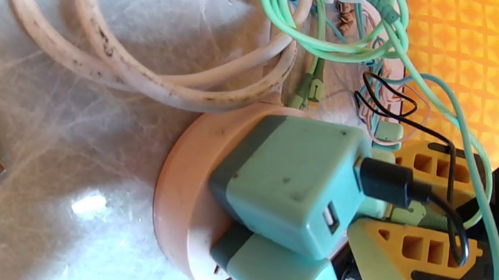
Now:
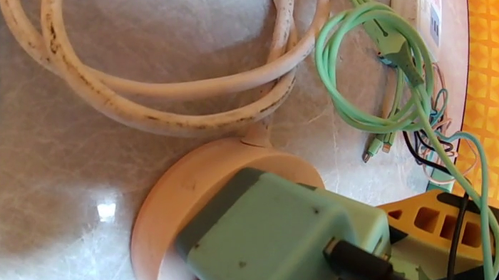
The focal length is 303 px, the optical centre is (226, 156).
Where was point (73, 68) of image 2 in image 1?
moved
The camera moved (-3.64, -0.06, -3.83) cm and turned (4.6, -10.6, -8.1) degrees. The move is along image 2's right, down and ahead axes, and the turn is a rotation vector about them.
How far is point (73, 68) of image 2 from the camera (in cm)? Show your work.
Same point in image 1: it moved, so can't triangulate
Depth ≈ 8.0 cm
